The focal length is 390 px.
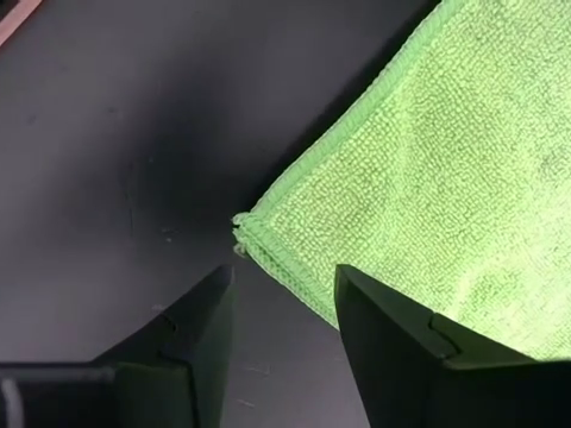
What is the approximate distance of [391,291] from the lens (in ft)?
0.290

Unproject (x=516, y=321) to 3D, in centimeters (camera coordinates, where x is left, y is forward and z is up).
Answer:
(-9.6, 16.8, -4.5)

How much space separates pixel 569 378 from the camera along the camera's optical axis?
4.0 centimetres

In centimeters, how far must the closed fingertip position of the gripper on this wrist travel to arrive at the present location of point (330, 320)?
3.9

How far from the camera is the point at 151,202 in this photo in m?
0.126

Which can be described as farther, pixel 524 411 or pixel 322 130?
pixel 322 130

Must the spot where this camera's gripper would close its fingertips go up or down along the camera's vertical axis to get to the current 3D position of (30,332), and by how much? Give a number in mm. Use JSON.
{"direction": "down", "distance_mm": 22}

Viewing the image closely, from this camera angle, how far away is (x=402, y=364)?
0.071m

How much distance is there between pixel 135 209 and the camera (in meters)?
0.126

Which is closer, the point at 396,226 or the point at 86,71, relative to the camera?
the point at 86,71

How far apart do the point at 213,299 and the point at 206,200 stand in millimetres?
57

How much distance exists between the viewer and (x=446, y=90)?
13.4 cm

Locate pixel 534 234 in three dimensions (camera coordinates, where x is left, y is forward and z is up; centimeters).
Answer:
(-9.7, 15.8, -0.8)

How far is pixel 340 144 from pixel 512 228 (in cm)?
8.0

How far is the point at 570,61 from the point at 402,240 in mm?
86

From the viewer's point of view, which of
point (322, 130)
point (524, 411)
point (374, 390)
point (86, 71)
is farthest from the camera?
point (322, 130)

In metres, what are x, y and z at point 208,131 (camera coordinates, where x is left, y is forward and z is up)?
(0.025, 0.125, 0.027)

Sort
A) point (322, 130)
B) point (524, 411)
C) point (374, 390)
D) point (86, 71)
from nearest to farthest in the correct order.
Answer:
point (524, 411) → point (374, 390) → point (86, 71) → point (322, 130)

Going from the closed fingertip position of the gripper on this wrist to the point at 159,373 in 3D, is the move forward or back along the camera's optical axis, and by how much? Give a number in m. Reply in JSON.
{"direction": "back", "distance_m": 0.066}

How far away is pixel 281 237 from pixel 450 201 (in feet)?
0.212

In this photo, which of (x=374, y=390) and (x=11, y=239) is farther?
(x=11, y=239)

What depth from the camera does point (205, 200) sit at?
13.0 cm

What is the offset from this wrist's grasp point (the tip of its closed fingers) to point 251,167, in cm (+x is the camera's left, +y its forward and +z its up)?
(1.2, 2.2, 3.6)

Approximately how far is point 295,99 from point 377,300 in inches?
2.95

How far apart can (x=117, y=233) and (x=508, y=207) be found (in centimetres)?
14.3

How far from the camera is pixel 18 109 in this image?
110 mm

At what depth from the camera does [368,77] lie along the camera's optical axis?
13.3 cm
